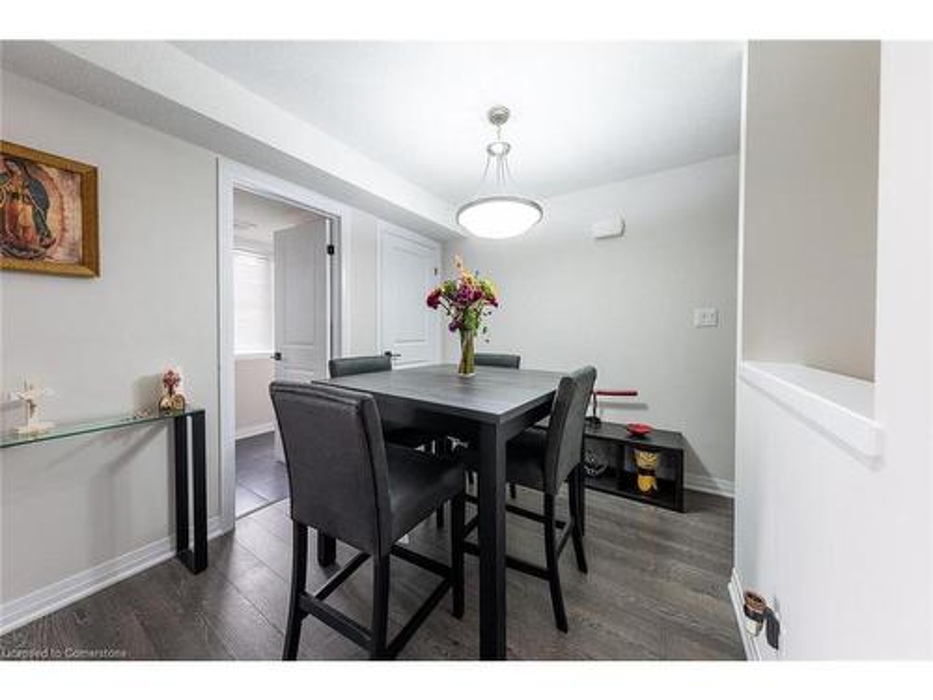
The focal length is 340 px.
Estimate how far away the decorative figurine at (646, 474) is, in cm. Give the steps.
Opposite edges: (646, 450), (646, 494)
Actual size ≈ 30.3 cm
Size in pixels = 494 − 450 = 44 px
Depth = focal length × actual size ÷ size in pixels = 340 × 30.3 ÷ 44 = 234.1 cm
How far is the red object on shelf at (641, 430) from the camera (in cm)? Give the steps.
Opposite edges: (627, 430), (652, 430)
Actual size ≈ 18.1 cm
Size in pixels = 652 − 627 = 25 px
Depth = focal length × actual size ÷ size in pixels = 340 × 18.1 ÷ 25 = 246.2 cm
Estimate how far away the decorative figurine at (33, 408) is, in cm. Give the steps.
Opposite edges: (27, 380), (27, 435)
Actual size ≈ 21.1 cm
Size in pixels = 435 − 380 = 55 px
Depth = focal length × actual size ÷ size in pixels = 340 × 21.1 ÷ 55 = 130.4 cm
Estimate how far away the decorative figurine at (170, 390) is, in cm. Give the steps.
Opposite edges: (166, 370), (174, 412)
Actual size ≈ 21.2 cm
Size in pixels = √((174 − 166)² + (412 − 370)²) = 43 px
Depth = focal length × actual size ÷ size in pixels = 340 × 21.2 ÷ 43 = 167.6 cm
